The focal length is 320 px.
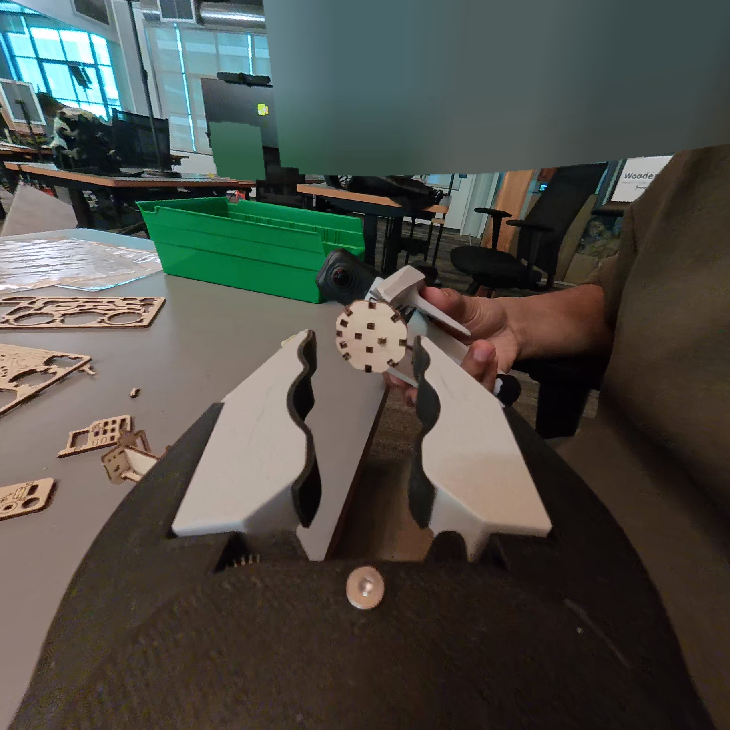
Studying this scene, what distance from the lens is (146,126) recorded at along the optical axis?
8.532 feet

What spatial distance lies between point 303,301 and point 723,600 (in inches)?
18.57

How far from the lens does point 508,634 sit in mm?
45

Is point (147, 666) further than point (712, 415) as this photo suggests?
No

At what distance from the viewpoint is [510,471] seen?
7.3cm

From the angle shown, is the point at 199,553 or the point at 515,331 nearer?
the point at 199,553

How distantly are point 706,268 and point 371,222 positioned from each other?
1.630m

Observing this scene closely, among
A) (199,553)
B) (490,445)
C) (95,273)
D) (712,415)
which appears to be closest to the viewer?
(199,553)

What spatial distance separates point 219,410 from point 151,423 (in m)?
0.196

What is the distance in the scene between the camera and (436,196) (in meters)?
1.554

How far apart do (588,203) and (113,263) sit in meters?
3.708

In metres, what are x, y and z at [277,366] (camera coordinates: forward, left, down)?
(0.110, 0.029, 0.001)

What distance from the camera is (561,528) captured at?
2.42 inches

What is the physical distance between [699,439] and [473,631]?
0.178 metres

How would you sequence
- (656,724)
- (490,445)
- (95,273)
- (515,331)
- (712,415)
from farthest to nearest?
1. (95,273)
2. (515,331)
3. (712,415)
4. (490,445)
5. (656,724)

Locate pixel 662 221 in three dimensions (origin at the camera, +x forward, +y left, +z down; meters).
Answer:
(0.215, -0.201, -0.097)

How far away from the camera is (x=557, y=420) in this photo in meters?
0.400

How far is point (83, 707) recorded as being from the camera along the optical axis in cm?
4.0

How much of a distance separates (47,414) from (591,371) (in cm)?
49.6

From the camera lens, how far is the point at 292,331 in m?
0.401

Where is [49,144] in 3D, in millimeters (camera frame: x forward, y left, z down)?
(3479, 3320, -2321)

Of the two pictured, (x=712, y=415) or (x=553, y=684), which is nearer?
(x=553, y=684)

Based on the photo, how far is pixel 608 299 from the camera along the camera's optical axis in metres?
0.314
